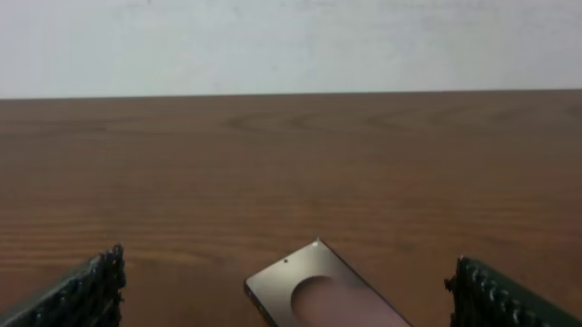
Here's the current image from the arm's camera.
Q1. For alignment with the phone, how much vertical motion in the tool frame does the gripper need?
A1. 15.6 cm down in the tool frame.

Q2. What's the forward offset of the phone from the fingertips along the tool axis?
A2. That'd be 11.6 cm.

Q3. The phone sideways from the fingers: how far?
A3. 2.4 cm to the right.

